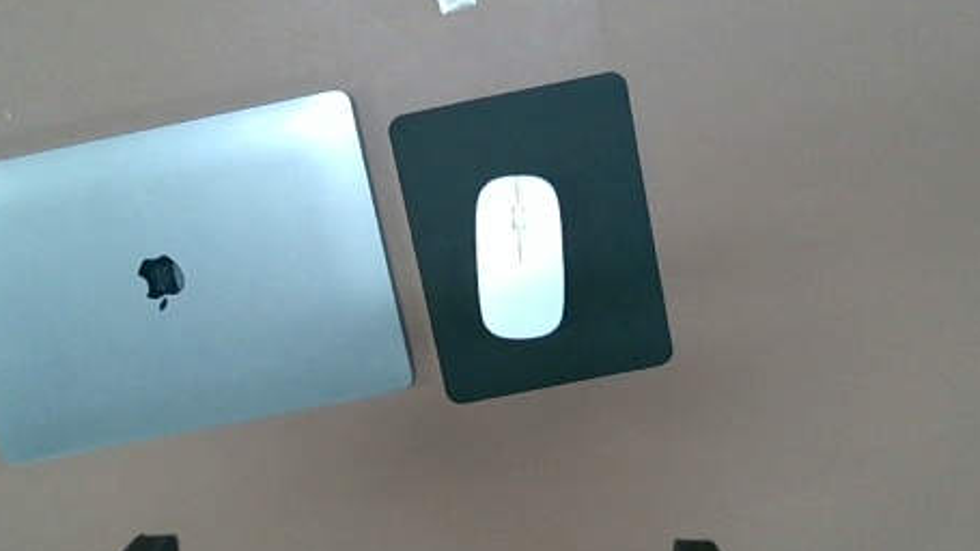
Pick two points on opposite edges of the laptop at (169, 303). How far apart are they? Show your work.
Actual size: about 21.1 cm
Edge pixels: (134, 134), (196, 429)
Size in pixels = sqrt((196 - 134)^2 + (429 - 134)^2) = 301 px
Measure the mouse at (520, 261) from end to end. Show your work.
Actual size: about 11.2 cm
Edge pixels: (520, 175), (520, 338)
Size in pixels = 338 - 175 = 163 px
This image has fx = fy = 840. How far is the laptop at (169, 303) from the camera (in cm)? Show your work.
Distance from the camera = focal length * actual size / size in pixels = 840 * 21.1 / 301 = 58.9 cm
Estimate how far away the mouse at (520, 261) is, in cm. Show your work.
Distance from the camera = focal length * actual size / size in pixels = 840 * 11.2 / 163 = 57.7 cm
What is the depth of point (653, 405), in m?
0.593
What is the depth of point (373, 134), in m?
0.566
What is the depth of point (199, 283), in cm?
57.6
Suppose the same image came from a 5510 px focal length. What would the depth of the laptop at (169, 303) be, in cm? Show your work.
Distance from the camera = focal length * actual size / size in pixels = 5510 * 21.1 / 301 = 386.2 cm
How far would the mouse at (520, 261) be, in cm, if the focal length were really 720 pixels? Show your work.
Distance from the camera = focal length * actual size / size in pixels = 720 * 11.2 / 163 = 49.5 cm
